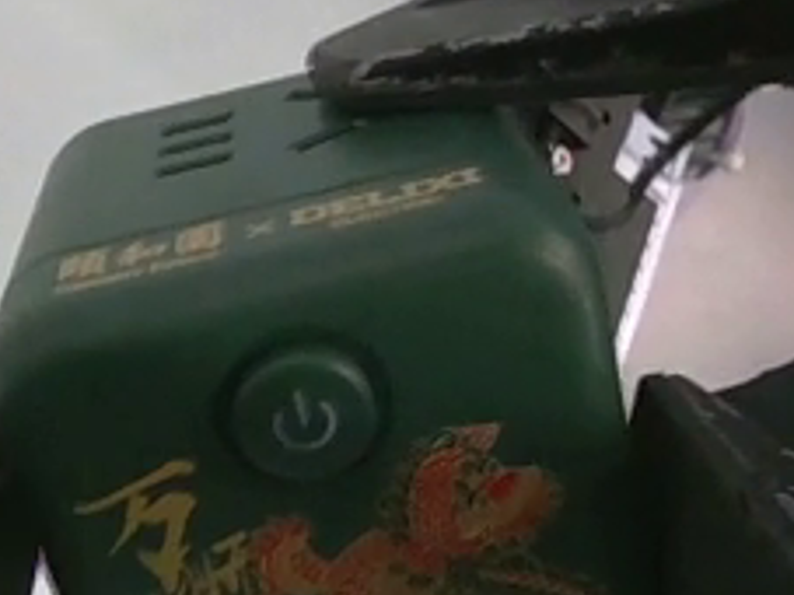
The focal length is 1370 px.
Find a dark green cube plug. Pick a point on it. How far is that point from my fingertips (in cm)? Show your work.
Where the fingertips would meet: at (334, 411), depth ≈ 14.9 cm
Dark green cube plug: at (306, 393), depth ≈ 12.0 cm
Forward = object depth - fingertip depth = 12.0 - 14.9 = -2.9 cm
Right of the fingertips ≈ -0.2 cm
Down from the fingertips ≈ -0.5 cm
Distance = √(forward² + right² + down²) = √((-2.9)² + (-0.2)² + (-0.5)²) = 2.9 cm
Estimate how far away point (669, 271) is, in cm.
59.4
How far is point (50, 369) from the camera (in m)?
0.121
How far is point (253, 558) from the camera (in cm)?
12.8
